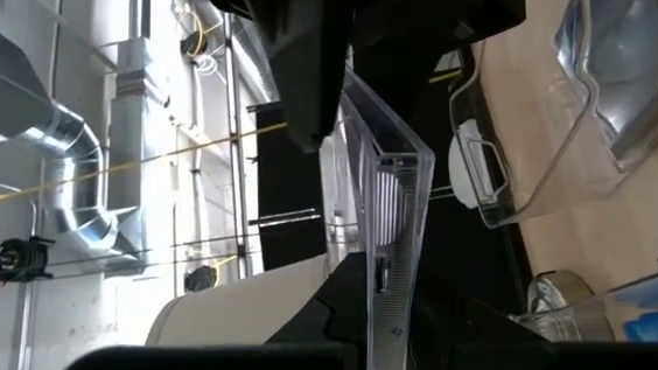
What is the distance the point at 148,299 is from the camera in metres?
2.943

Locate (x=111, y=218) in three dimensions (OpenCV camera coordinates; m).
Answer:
(-1.554, 0.243, 2.715)

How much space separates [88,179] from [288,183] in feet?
4.938

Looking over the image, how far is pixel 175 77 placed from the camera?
12.711ft

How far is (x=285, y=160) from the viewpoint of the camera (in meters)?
2.236

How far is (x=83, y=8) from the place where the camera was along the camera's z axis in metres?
3.131

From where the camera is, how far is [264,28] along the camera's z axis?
0.340 feet

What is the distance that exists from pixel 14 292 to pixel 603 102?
9.293 ft

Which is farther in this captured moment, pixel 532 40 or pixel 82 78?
pixel 82 78

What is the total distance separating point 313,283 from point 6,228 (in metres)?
2.666

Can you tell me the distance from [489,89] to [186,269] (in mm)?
3140

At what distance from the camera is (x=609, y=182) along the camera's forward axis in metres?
0.327

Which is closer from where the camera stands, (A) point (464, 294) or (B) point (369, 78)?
(A) point (464, 294)

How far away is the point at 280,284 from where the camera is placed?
43.0 centimetres

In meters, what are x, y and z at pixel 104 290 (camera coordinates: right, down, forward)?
(-1.578, 0.739, 2.654)

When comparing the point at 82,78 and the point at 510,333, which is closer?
the point at 510,333

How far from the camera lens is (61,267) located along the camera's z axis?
243.4 centimetres
